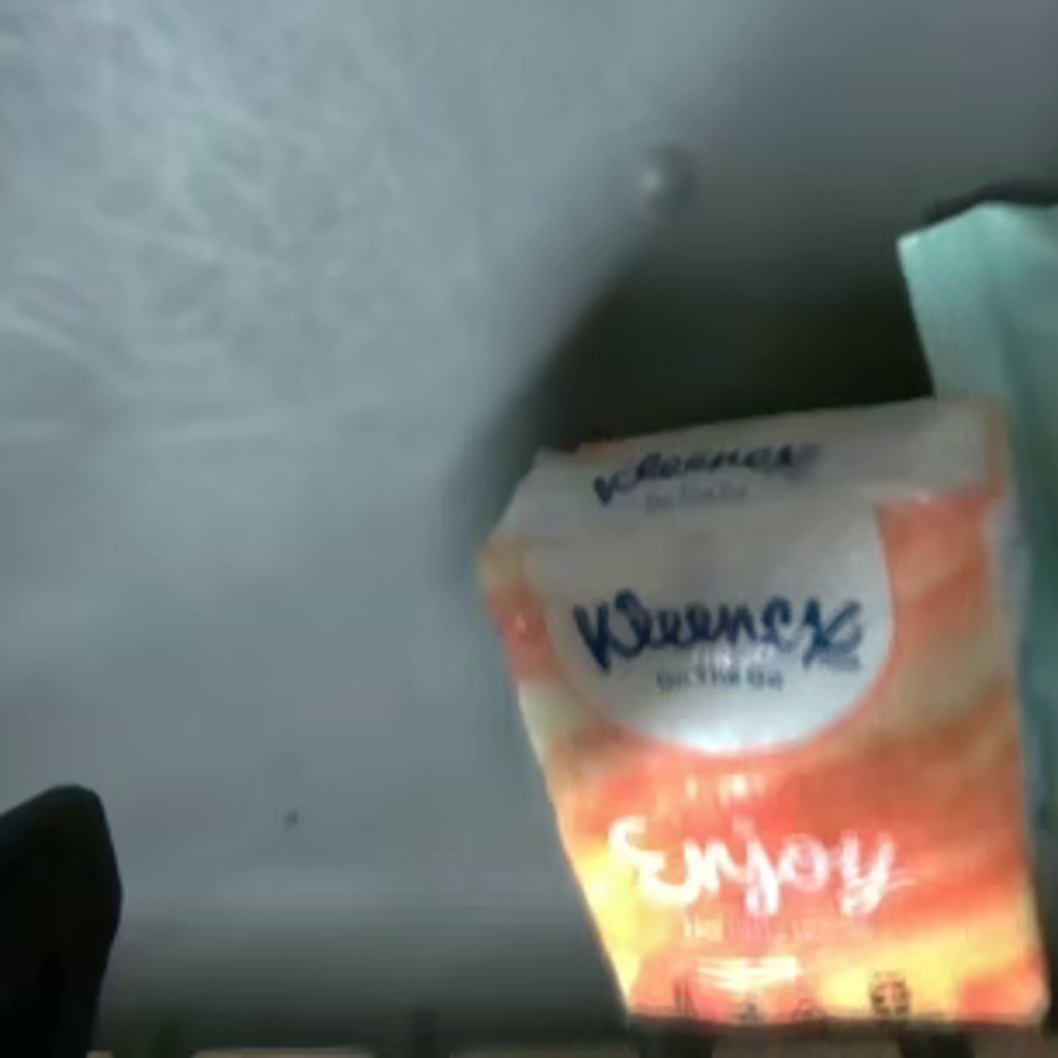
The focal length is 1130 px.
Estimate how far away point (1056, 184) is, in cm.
12.5
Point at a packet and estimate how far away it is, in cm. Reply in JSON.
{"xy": [748, 572], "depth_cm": 11.2}
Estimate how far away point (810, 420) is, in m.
0.13
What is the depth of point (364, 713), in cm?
15.3
